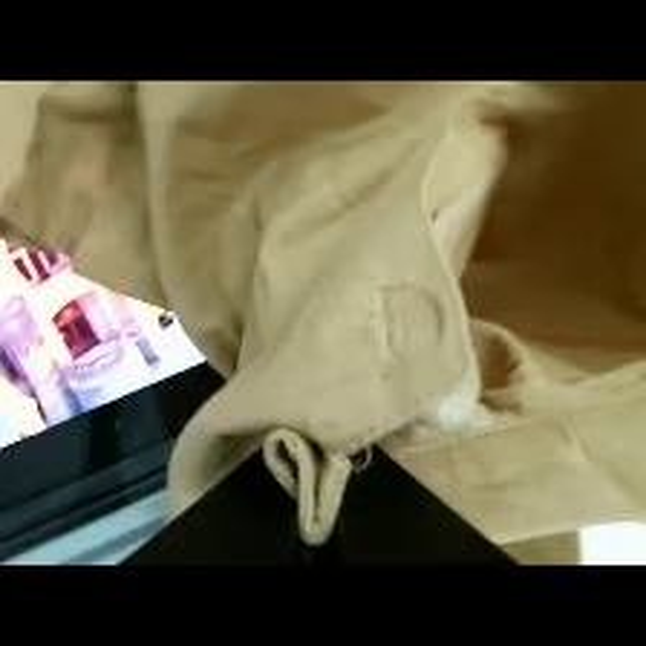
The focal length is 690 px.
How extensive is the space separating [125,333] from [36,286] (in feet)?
0.172

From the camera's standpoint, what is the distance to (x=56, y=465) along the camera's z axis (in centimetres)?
38.6

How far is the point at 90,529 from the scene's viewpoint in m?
0.394

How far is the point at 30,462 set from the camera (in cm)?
38.2

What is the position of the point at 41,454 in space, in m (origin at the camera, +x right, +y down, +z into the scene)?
(-0.143, 0.067, 0.383)

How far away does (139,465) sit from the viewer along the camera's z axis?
15.58 inches

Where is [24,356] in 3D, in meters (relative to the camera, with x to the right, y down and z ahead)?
(-0.149, 0.012, 0.372)

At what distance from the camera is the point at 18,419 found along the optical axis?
1.234ft

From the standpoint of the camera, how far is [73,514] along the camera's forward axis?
39.1 centimetres

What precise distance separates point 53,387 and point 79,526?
0.267ft

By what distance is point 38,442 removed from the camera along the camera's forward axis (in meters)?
0.381

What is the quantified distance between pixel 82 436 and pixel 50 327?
0.064 metres

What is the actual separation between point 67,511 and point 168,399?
8.5cm

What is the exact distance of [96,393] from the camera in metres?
0.384

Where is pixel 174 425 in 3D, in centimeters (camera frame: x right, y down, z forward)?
(-7.2, 5.2, 39.6)

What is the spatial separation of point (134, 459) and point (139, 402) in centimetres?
3.4

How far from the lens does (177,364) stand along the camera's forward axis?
1.280 ft

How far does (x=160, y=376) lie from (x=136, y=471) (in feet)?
0.188
